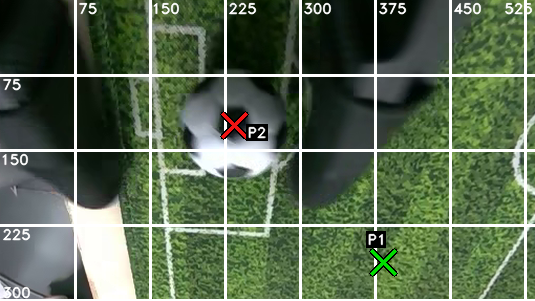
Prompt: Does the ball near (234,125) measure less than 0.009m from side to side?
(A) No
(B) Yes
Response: A

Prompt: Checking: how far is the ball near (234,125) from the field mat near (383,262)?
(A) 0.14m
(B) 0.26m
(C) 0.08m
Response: C

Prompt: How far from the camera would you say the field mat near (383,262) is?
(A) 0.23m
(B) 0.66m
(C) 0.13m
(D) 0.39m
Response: C

